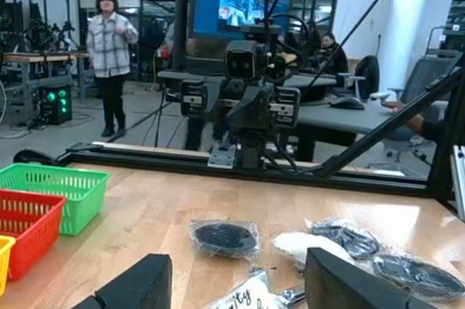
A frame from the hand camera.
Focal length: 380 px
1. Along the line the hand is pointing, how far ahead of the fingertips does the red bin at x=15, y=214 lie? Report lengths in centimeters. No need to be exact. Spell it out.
thirty-four centimetres
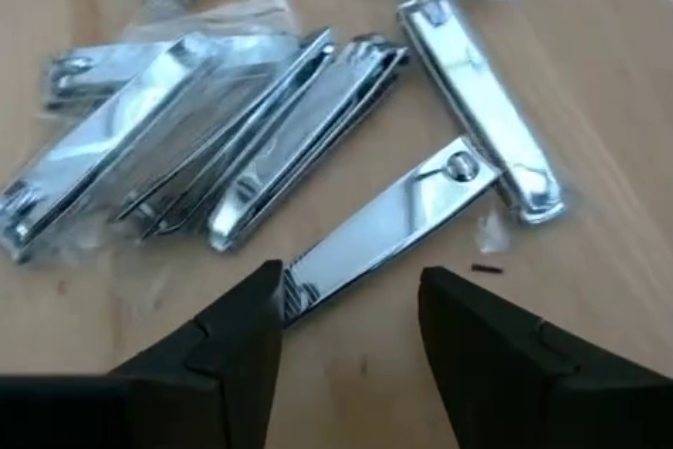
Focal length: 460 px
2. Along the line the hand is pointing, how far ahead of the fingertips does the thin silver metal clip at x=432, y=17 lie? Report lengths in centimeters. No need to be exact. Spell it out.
four centimetres
